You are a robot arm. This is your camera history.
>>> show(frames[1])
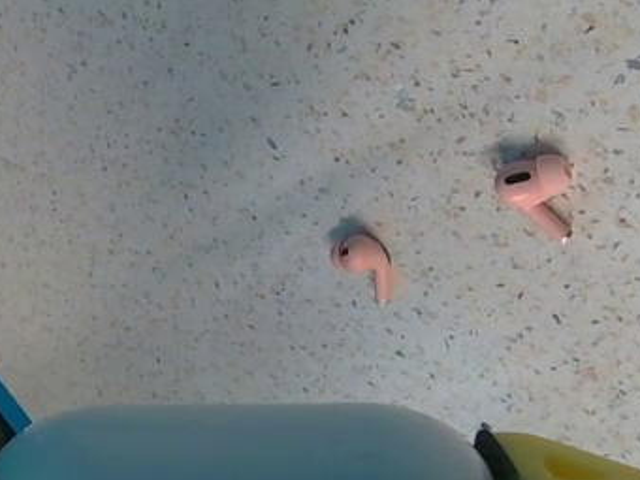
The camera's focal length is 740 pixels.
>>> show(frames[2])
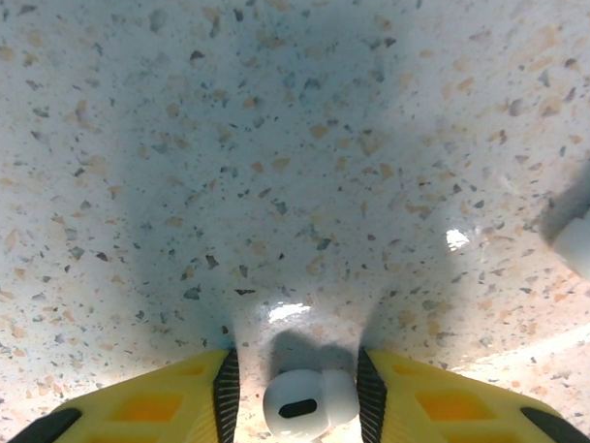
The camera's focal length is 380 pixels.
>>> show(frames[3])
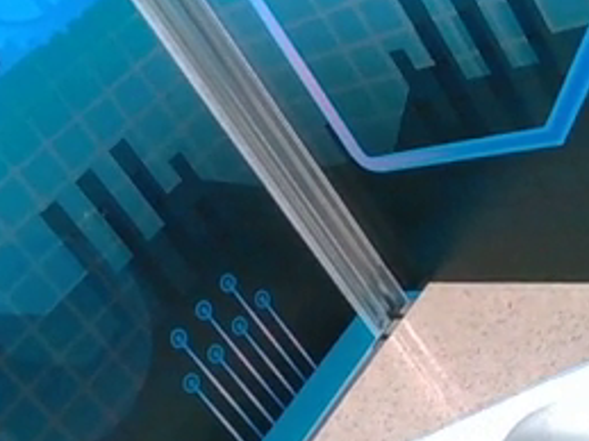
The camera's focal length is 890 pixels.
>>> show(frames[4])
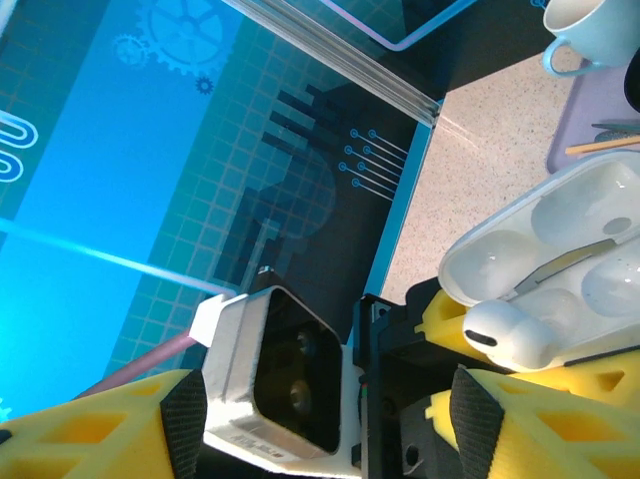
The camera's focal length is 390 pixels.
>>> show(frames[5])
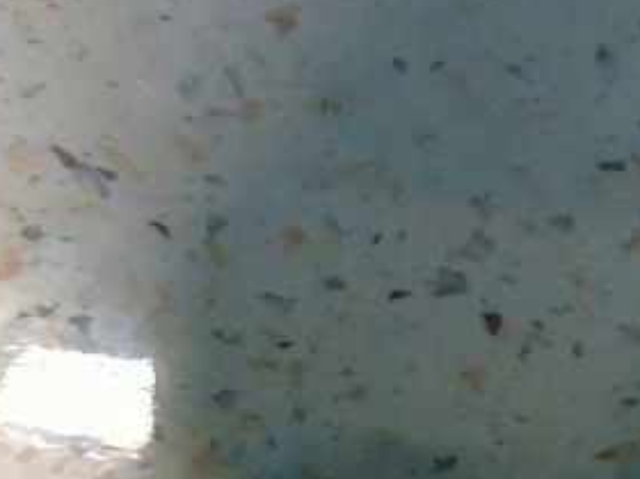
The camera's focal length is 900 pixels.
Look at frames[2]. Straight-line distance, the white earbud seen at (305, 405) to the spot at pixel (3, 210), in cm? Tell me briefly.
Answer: Close to 7.7 cm.
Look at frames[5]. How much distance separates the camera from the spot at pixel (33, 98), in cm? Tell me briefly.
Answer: Roughly 8.8 cm from the viewpoint.
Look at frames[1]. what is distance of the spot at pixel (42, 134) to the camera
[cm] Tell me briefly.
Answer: Maybe 37.6 cm.
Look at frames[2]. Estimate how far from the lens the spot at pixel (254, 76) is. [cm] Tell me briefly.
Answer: Maybe 6.6 cm.
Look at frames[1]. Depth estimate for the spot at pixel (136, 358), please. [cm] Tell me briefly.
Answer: About 44.2 cm.
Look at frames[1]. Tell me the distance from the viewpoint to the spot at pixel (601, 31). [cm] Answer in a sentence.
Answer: It's 21.6 cm away.
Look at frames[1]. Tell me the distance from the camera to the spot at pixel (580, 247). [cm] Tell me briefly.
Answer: Approximately 25.5 cm.
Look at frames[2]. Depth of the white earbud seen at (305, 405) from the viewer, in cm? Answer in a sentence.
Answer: I'd say 8.1 cm.
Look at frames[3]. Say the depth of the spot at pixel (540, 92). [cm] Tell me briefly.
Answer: Approximately 66.0 cm.
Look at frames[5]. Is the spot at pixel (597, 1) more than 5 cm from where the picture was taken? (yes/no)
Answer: Yes
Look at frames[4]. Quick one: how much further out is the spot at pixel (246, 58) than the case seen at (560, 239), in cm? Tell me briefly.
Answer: 60.2 cm more distance.
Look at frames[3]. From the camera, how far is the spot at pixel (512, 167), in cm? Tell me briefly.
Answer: Depth: 72.7 cm.
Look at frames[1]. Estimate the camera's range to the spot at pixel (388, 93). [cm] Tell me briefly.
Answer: Roughly 26.0 cm.
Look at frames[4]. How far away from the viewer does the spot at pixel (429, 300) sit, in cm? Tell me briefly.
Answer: Approximately 14.5 cm.
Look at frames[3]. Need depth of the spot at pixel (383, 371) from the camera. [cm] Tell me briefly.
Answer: About 82.1 cm from the camera.
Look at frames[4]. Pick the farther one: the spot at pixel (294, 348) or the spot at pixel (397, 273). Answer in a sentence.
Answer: It would be the spot at pixel (397, 273).
